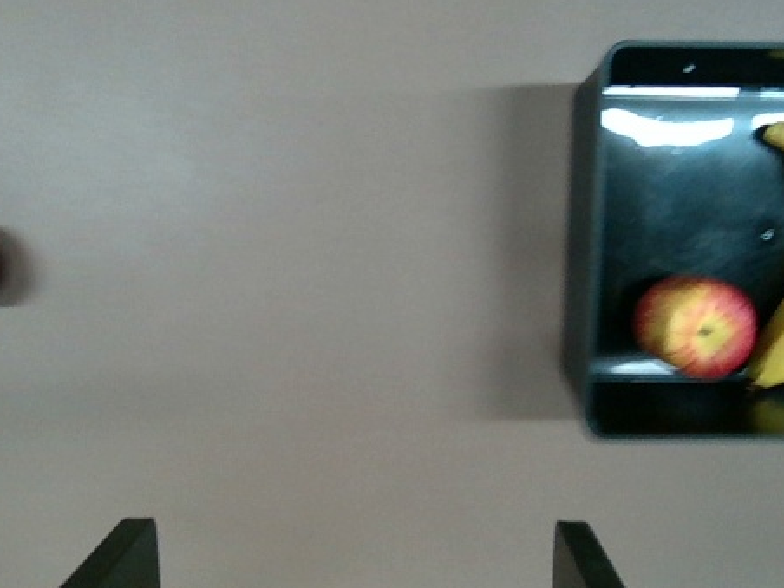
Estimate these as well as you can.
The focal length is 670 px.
- Find: distance between gripper tips and the box near column 679, row 189. Roughly is fine.
- 42 centimetres
- What side-to-side motion aligns the claw with the apple near column 694, row 320? Roughly is fine.
- Right by 21 centimetres
- How far in front of the end effector tip, along its axis, is the apple near column 694, row 320? Roughly is fine.
- 28 centimetres
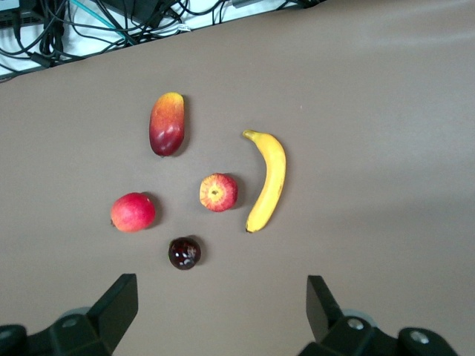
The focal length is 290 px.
- Find: distance between gripper tips and the red fruit near column 132, row 211. Roughly is fine.
- 41 centimetres
- What side-to-side motion aligns the claw with the apple near column 218, row 189? Roughly is fine.
- Left by 3 centimetres
- How far in front of the end effector tip, along its axis, is the apple near column 218, row 189? Roughly is fine.
- 34 centimetres
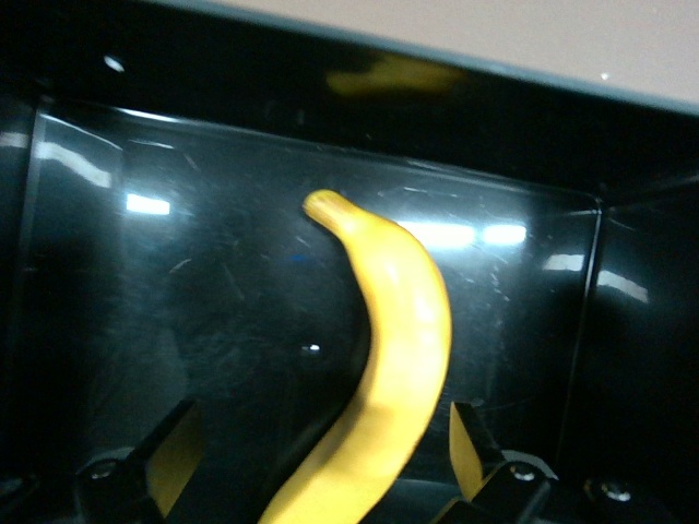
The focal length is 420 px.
- Find: distance between gripper tips and the banana near column 357, row 459. Roughly is fine.
- 3 centimetres
